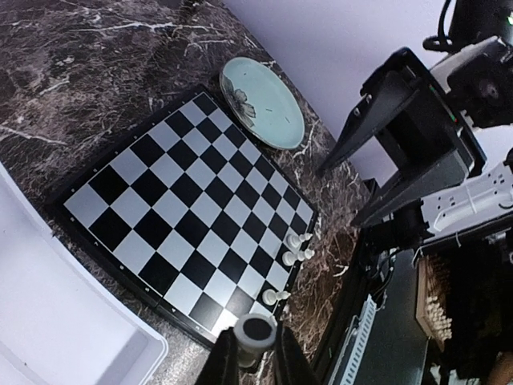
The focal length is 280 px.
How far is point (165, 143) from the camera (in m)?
0.309
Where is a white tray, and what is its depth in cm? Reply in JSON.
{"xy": [68, 333], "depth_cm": 18.2}
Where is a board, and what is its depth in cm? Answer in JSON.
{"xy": [187, 214], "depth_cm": 29.5}
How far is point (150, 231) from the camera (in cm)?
26.1
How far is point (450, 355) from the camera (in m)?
0.689
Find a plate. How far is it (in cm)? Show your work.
Position in the image: (260, 100)
Opposite edges: (227, 62), (298, 145)
Span in the image = sqrt((298 - 227)^2 + (145 - 62)^2) = 109 px
Actual span ≈ 19.4 cm
Depth = focal length * actual span / span in the image = 280 * 19.4 / 109 = 49.8 cm
